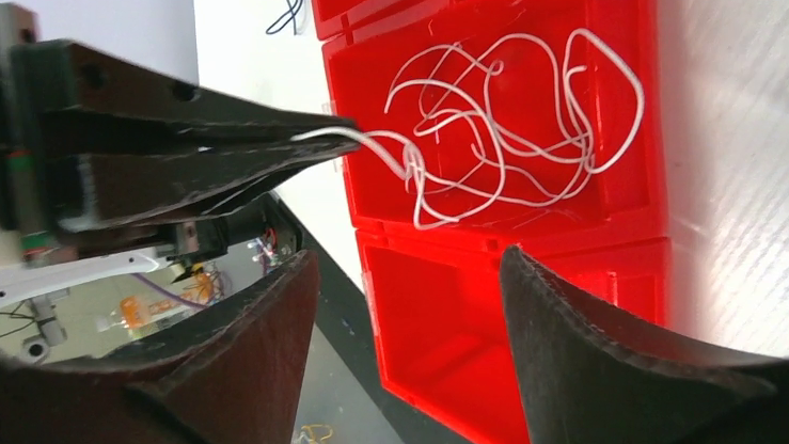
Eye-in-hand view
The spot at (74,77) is 8.5 in above the table.
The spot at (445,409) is 3.0 in above the table.
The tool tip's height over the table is 5.7 in.
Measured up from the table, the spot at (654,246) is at 1.3 in.
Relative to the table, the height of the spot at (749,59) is 0.0 in.
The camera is 9.1 in above the table.
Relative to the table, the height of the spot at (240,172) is 6.7 in.
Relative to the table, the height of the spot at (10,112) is 9.2 in.
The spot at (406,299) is 2.1 in above the table.
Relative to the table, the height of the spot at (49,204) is 9.1 in.
